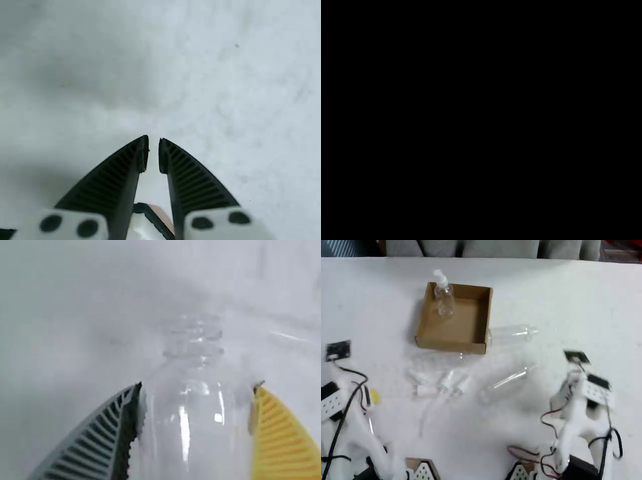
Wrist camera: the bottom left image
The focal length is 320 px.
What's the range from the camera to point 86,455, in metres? 0.094
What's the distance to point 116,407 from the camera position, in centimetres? 11.7
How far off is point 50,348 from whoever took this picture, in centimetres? 16.9
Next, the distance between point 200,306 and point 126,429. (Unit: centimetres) 7.1
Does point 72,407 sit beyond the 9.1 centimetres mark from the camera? Yes.
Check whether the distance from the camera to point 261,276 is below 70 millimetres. No.
